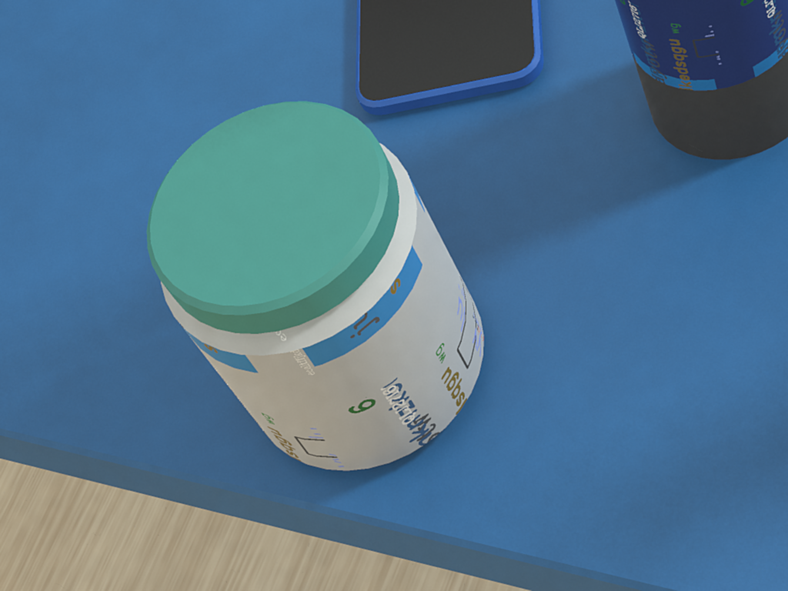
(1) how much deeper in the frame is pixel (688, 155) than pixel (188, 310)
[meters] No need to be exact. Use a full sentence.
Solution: The difference in camera distance, pixel (688, 155) minus pixel (188, 310), is 0.09 meters.
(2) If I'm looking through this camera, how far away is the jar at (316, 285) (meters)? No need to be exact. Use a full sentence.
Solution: The camera depth at the jar at (316, 285) is 0.53 meters.
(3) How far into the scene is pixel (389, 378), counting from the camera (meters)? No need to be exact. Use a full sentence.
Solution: The range from the camera to pixel (389, 378) is 0.57 meters.
